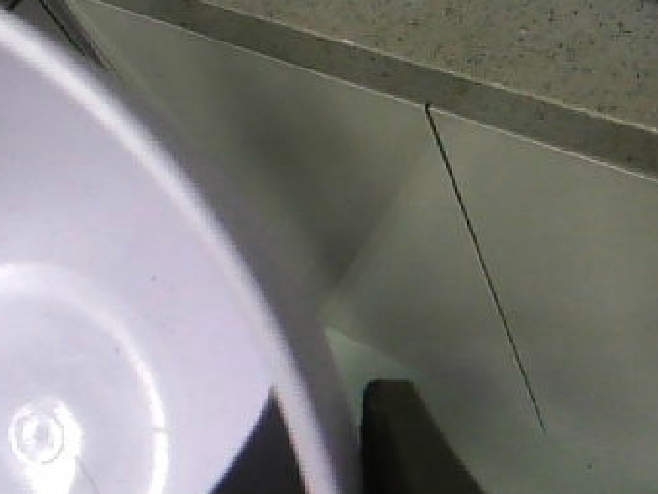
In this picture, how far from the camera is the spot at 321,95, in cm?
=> Approx. 71.7 centimetres.
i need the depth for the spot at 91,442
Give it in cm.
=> Approx. 16.4 centimetres.
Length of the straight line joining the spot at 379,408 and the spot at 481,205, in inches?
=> Approx. 25.0 inches.
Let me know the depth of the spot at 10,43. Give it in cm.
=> Approx. 10.7 centimetres.
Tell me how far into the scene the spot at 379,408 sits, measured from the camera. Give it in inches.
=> Approx. 4.2 inches.
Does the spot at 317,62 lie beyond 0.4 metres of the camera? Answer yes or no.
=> Yes.
